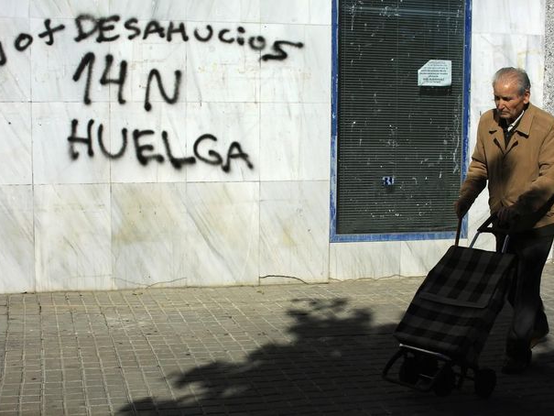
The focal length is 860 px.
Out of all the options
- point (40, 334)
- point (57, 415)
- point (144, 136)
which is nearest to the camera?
point (57, 415)

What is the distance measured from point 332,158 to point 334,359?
2892mm

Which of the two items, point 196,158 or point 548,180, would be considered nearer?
point 548,180

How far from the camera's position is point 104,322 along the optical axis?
7.06 meters

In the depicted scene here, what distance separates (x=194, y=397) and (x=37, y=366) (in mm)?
1256

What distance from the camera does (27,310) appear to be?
24.2 feet

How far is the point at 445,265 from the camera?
5368 mm

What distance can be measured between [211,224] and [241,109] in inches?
45.5

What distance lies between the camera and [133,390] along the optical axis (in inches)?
214

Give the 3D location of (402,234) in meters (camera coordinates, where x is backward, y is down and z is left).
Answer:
(-8.94, 0.27, -1.31)

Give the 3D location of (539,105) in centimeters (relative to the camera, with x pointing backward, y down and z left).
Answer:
(-936, -111, -286)

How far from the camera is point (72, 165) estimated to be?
26.1 ft

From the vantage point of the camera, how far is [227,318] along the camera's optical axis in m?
7.29

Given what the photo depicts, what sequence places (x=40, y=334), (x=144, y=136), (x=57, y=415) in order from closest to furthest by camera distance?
(x=57, y=415)
(x=40, y=334)
(x=144, y=136)

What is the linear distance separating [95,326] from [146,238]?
140cm

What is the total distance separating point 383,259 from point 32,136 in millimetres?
3688

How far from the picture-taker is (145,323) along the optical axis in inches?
278

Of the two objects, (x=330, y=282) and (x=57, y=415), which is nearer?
(x=57, y=415)

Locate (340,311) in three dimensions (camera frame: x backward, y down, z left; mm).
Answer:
(-7667, 919, -564)

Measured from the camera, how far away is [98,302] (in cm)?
770

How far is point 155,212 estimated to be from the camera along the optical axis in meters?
8.15

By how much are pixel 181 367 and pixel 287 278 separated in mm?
2809
